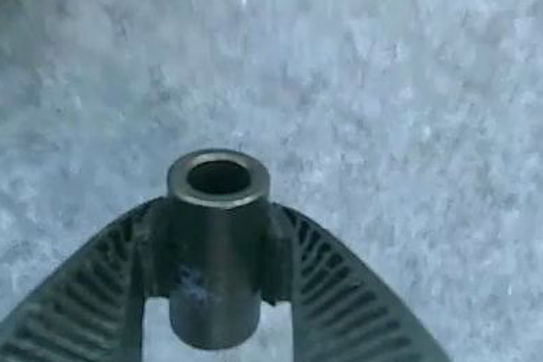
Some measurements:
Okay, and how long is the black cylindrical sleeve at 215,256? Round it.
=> Around 4 centimetres long.
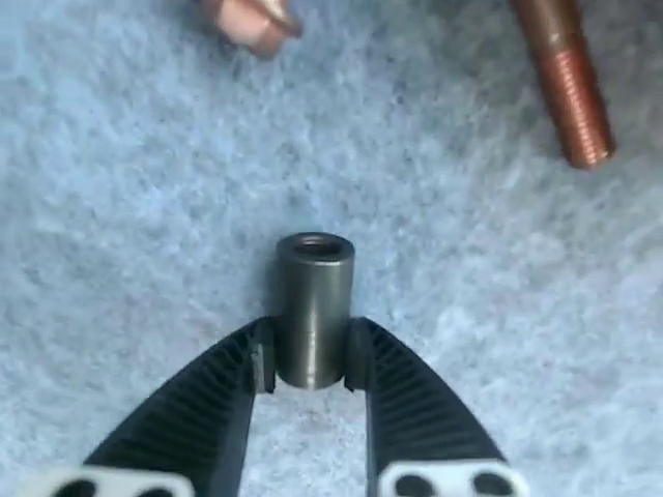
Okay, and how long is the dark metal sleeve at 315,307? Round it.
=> Around 4 centimetres long.
